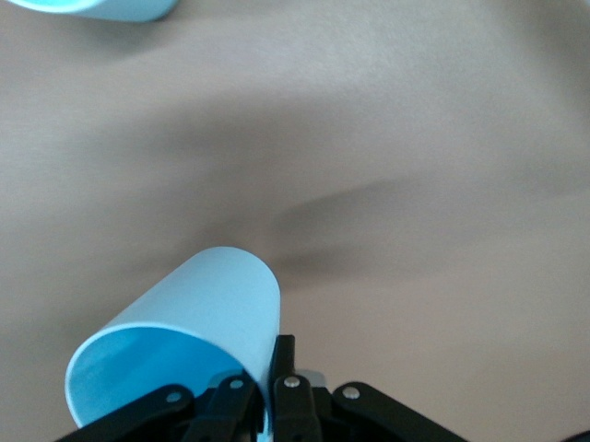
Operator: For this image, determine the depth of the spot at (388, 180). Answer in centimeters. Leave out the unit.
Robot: 23.8
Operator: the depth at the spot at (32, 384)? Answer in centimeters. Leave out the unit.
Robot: 29.2
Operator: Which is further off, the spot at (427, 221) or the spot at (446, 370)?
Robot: spot at (446, 370)
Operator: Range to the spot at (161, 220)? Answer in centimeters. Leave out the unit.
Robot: 24.7
